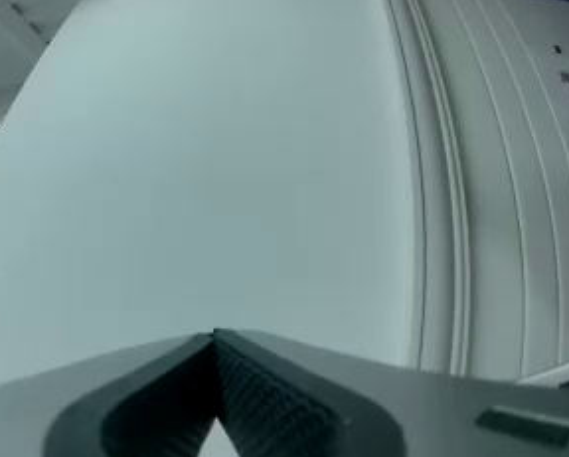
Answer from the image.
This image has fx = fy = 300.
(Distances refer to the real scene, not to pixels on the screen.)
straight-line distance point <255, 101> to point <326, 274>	43.3 cm
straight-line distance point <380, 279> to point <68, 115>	101.0 cm
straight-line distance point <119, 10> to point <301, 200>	118.4 cm
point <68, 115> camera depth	76.8 cm
